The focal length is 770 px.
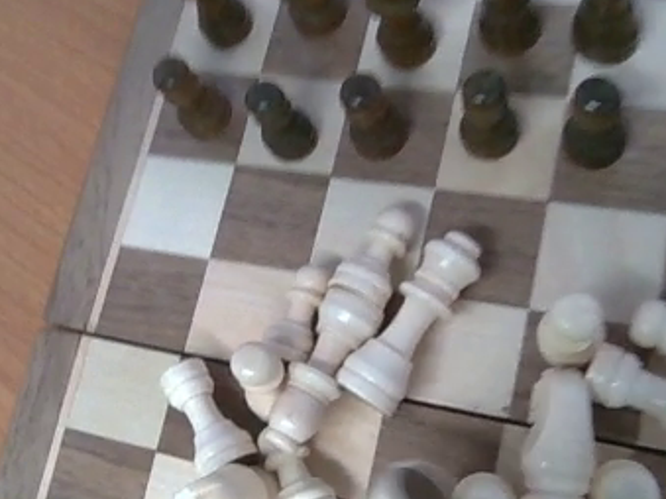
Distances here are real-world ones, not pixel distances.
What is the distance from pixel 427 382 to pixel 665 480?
6.1 cm

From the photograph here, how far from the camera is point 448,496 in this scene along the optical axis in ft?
0.610

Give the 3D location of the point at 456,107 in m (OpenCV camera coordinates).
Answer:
(0.035, -0.040, 0.220)

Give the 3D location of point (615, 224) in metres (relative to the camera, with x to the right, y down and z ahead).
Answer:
(0.072, -0.006, 0.196)

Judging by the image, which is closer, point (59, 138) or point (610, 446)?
point (610, 446)

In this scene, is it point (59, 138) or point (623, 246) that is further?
point (59, 138)

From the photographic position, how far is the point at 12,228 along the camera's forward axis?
282mm

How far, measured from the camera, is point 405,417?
195mm

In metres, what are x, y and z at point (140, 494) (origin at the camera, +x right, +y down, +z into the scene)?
(-0.054, 0.068, 0.209)

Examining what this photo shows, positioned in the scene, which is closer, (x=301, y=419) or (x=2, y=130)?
(x=301, y=419)

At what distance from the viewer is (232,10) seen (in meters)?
0.241

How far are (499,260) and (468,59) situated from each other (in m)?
0.061

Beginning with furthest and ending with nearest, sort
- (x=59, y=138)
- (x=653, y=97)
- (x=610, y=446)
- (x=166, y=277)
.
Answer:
(x=59, y=138) > (x=166, y=277) > (x=653, y=97) > (x=610, y=446)

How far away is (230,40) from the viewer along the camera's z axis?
24.5cm

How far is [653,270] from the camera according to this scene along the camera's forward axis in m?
0.190

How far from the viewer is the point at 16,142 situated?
0.965 feet

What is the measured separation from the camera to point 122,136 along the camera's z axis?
249 mm

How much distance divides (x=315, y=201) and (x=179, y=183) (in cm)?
4.4

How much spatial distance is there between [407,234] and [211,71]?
8.6cm

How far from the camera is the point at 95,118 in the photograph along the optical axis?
287 mm

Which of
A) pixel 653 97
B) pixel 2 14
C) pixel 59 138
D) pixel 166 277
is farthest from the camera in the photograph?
pixel 2 14

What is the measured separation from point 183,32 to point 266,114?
0.066 m

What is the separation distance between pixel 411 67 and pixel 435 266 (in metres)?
0.066
